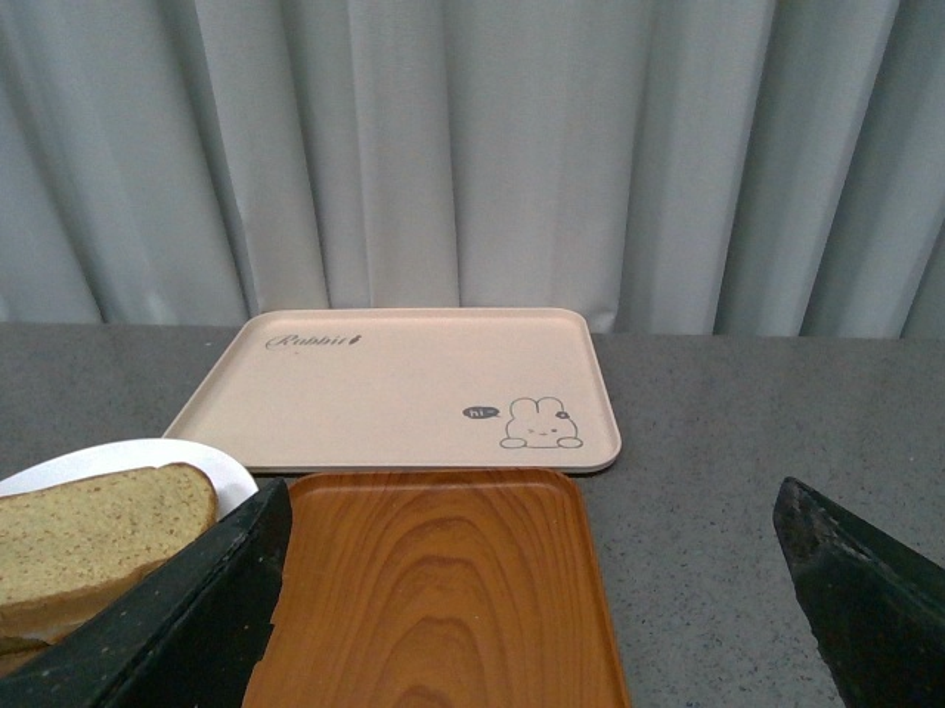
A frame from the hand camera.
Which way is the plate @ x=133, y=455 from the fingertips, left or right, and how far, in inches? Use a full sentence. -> For the fingers to line up with the plate @ x=133, y=455, the hand should shift 10 inches to the left.
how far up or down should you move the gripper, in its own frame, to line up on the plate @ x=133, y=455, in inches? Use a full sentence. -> The up/down offset of the plate @ x=133, y=455 from the tool axis, in the gripper's frame, is 8 inches down.
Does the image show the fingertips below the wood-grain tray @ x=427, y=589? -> No.
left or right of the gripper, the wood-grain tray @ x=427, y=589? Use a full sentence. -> With the gripper as reference, the wood-grain tray @ x=427, y=589 sits to the left.
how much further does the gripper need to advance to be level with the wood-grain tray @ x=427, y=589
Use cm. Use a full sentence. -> Along the gripper's pointing direction, the wood-grain tray @ x=427, y=589 lies ahead of the fingertips by 17 centimeters.
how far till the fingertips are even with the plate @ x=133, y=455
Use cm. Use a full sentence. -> Depth-wise, along the approach, the plate @ x=133, y=455 lies in front of the fingers by 27 centimeters.
